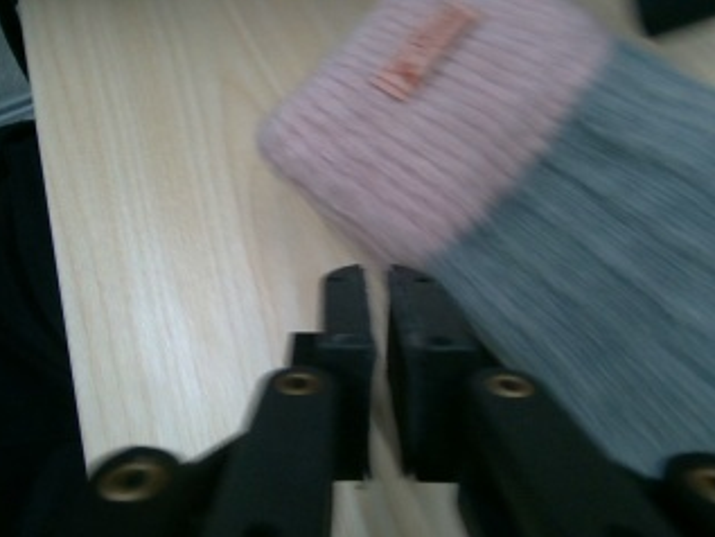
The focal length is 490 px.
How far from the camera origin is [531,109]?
0.13 metres

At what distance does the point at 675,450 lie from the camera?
3.63 inches

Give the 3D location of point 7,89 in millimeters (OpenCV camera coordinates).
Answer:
(-828, -426, 1100)

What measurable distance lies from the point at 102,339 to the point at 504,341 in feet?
0.35

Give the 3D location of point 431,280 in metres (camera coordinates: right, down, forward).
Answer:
(0.015, 0.002, 0.099)

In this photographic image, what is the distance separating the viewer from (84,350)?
133 millimetres

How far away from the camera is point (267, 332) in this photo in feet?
0.42

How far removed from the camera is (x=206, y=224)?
0.473 feet

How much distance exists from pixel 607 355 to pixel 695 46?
0.366 ft

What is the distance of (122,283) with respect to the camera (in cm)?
14.0

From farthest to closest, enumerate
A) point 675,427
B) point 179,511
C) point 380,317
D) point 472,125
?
point 472,125
point 380,317
point 675,427
point 179,511

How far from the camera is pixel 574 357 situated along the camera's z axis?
10.1 centimetres

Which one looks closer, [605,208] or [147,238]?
[605,208]

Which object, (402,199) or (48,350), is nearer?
(402,199)

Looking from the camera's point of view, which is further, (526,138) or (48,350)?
(48,350)

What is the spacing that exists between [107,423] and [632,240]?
136 millimetres

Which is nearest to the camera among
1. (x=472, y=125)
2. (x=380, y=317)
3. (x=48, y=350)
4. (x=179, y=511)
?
(x=179, y=511)

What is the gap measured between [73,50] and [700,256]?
215 millimetres

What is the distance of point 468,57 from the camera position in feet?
0.49

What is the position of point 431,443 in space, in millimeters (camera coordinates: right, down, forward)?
(11, 27, 75)

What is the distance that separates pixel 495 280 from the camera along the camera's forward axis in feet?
0.37

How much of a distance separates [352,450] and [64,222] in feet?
0.42

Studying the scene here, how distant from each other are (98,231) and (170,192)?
1.01 inches
